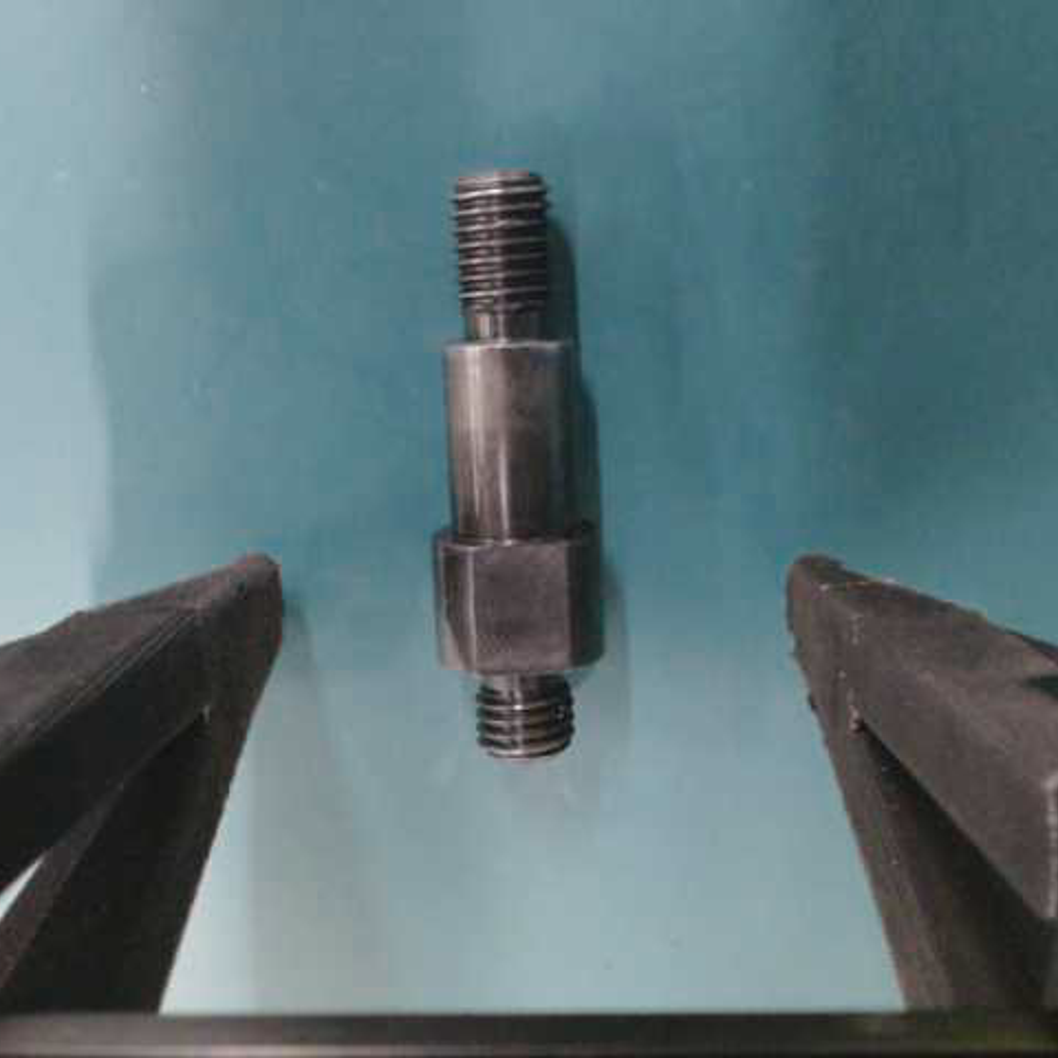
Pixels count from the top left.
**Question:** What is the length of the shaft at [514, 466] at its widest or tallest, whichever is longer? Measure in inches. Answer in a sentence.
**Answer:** End to end, the shaft at [514, 466] spans about 2.5 inches.

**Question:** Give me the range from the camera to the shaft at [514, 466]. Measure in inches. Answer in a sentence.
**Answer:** The distance from the camera to the shaft at [514, 466] is 6.1 inches.

